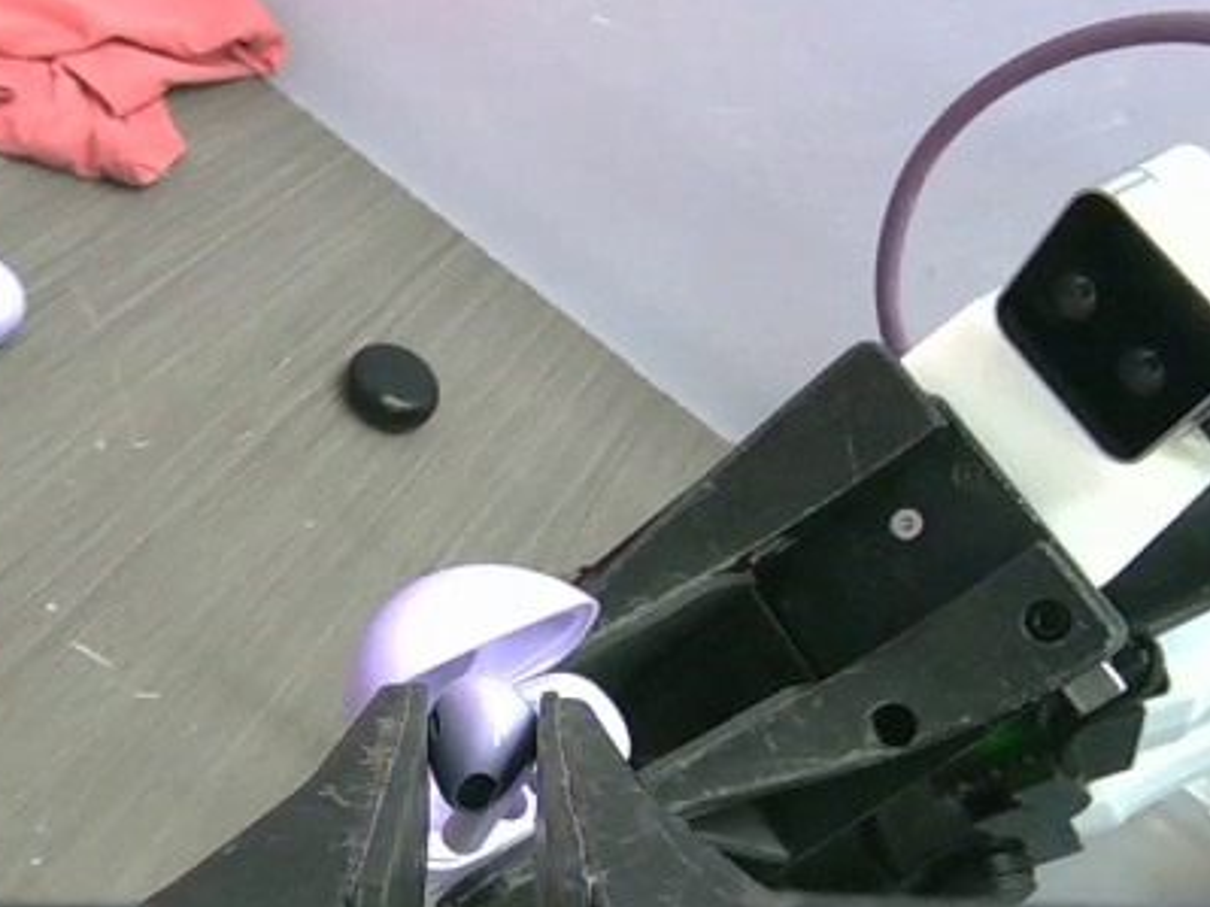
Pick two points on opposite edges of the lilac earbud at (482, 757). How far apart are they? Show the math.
Real span: about 1.6 cm
Opposite edges: (482, 677), (482, 811)
Apparent span = 811 - 677 = 134 px
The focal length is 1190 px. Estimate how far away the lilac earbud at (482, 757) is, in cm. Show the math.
Distance = focal length * real span / apparent span = 1190 * 1.6 / 134 = 14.2 cm
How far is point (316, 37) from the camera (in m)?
0.745
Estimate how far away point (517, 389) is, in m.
0.659
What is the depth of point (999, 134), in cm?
60.4
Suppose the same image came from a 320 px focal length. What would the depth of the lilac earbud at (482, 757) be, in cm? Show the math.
Distance = focal length * real span / apparent span = 320 * 1.6 / 134 = 3.8 cm
